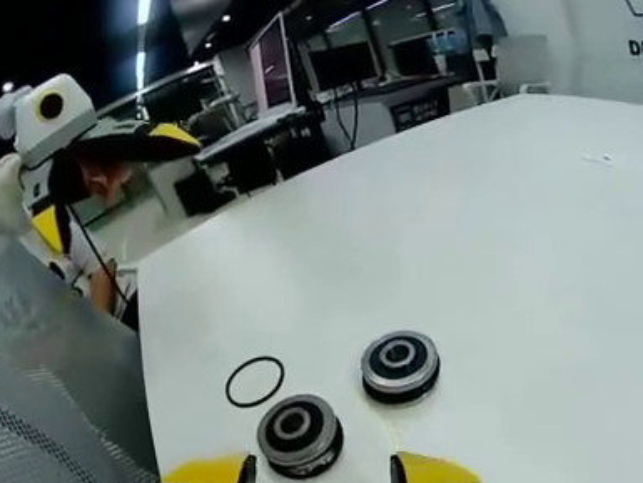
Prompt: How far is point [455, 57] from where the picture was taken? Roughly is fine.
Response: 87 in.

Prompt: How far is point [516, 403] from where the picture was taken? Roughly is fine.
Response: 6 in.

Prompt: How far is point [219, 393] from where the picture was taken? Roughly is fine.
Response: 9 in.

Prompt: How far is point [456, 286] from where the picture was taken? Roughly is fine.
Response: 10 in.

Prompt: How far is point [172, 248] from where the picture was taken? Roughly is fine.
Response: 22 in.

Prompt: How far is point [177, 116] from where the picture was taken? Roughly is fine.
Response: 158 in.

